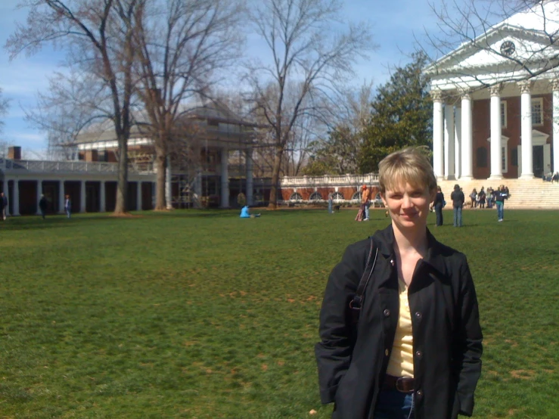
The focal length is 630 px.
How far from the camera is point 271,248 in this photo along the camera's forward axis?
63.1 feet

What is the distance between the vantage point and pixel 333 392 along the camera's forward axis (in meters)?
2.96

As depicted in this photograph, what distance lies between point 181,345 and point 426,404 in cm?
521

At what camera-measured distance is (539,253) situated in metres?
16.2

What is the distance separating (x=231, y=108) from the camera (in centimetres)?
5825

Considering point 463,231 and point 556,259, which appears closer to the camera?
point 556,259

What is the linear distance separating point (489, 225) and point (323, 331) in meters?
25.2

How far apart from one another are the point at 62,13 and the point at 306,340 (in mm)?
36331

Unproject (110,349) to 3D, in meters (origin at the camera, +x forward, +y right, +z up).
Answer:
(7.50, -2.00, -1.66)

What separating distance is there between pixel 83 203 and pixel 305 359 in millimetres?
56356

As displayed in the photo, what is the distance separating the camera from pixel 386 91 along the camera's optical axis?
67.1 m

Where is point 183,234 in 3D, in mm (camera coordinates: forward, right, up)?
(25828, -3931, -1006)

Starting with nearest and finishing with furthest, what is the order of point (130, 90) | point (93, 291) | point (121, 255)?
point (93, 291)
point (121, 255)
point (130, 90)

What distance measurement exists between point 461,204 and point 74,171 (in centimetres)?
4234

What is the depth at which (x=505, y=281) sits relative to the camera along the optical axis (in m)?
12.0

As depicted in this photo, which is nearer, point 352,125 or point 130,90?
point 130,90

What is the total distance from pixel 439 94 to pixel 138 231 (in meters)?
38.2

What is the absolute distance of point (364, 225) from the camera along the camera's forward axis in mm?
29031

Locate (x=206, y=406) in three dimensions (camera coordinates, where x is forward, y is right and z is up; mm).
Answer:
(5586, -643, -1744)

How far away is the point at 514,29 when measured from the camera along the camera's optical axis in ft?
40.4

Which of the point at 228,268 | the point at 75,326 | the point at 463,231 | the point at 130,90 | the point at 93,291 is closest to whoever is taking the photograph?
the point at 75,326

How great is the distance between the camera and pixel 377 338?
2920 millimetres
